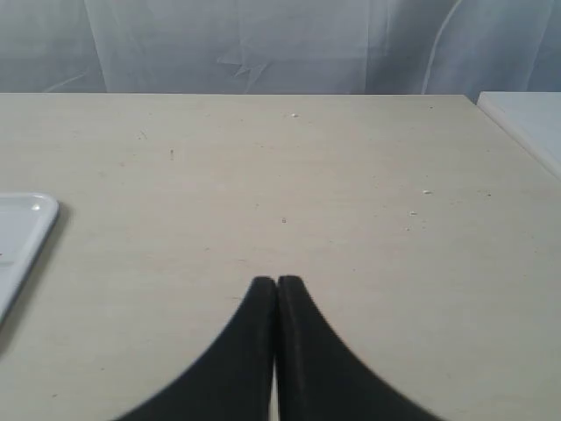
What's the z-distance of the spot at [333, 282] from the camera?
[A] 35.8 cm [B] 67.8 cm
A
closer to camera: the spot at [533, 126] or the spot at [371, 41]?
[A] the spot at [371, 41] [B] the spot at [533, 126]
B
What's the 3D distance the spot at [333, 282] to the spot at [371, 41]?
[A] 25.0 cm [B] 54.6 cm [C] 11.5 cm
B
how far away is the spot at [159, 174] from the spot at [558, 339]
[A] 24.6 cm [B] 15.1 cm [C] 39.9 cm
C
